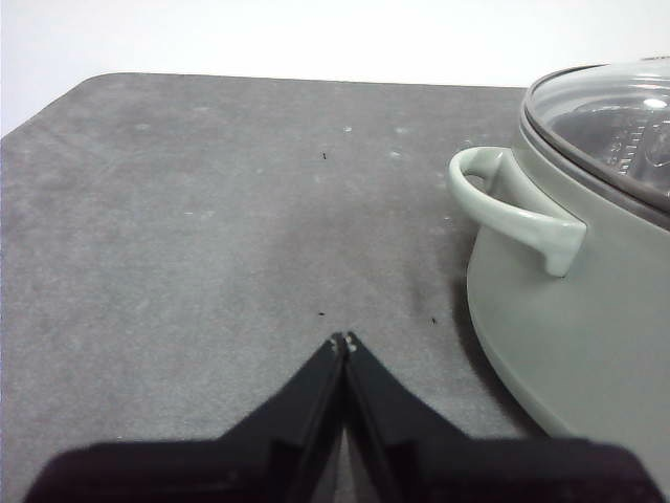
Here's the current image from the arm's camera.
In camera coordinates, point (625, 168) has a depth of 29.8 centimeters.
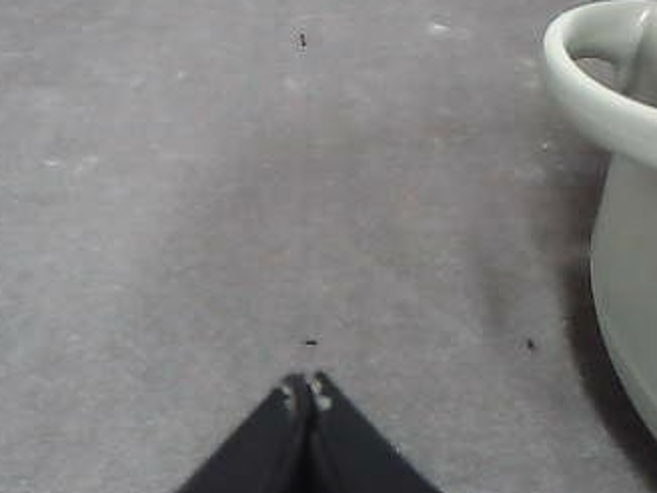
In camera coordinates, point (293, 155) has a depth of 40.2 centimeters.
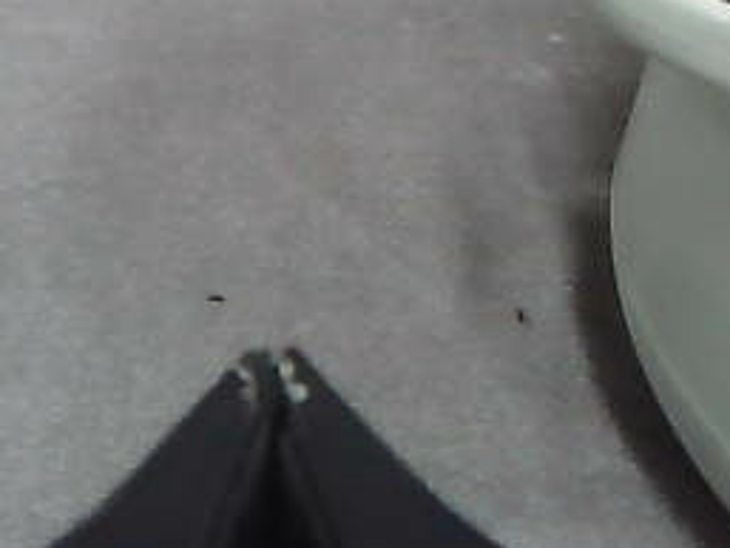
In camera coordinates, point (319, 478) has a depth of 10.3 centimeters.
